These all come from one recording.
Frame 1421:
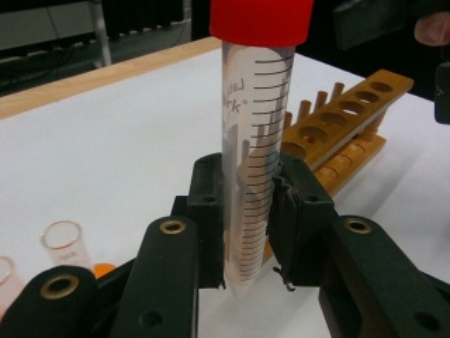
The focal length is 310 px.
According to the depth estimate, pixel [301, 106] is twenty-eight centimetres from the camera.
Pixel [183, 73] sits forty-eight centimetres from the camera.
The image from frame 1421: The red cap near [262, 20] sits six centimetres from the camera.
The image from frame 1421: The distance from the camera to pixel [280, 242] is nine centimetres.
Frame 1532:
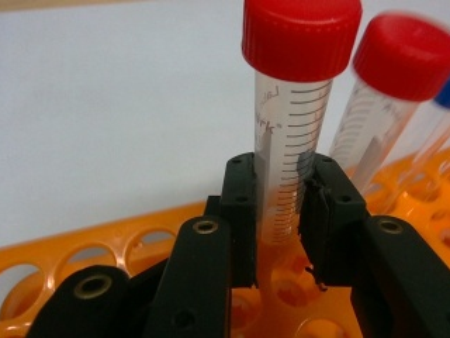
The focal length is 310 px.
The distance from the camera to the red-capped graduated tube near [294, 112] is six centimetres.
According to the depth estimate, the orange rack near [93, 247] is eleven centimetres from the camera.
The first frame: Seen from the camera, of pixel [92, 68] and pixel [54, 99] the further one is pixel [92, 68].
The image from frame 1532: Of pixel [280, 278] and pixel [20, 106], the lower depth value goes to pixel [280, 278].
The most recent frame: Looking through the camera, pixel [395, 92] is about six centimetres away.
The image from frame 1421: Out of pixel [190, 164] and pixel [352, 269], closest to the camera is pixel [352, 269].
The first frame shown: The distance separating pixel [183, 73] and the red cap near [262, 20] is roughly forty-four centimetres.
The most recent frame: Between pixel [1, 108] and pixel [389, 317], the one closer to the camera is pixel [389, 317].
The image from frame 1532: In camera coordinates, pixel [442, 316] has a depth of four centimetres.
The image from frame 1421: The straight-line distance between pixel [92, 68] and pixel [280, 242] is two hundred five centimetres.
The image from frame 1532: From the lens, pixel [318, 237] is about eight centimetres away.
